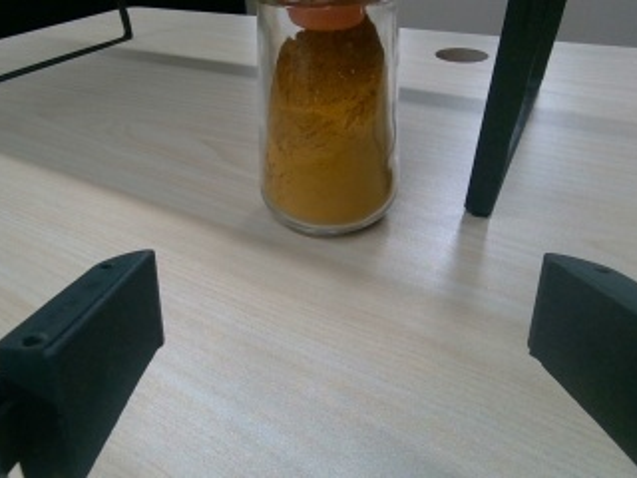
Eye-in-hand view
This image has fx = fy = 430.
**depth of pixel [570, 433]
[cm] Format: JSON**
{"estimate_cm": 8.7}

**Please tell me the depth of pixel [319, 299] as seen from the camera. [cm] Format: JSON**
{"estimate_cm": 11.6}

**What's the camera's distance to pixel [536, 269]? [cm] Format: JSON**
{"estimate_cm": 12.3}

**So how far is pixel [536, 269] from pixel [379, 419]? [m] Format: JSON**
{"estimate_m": 0.066}

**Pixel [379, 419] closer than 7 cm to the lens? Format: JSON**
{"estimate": false}

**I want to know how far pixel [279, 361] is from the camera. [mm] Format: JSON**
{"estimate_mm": 101}

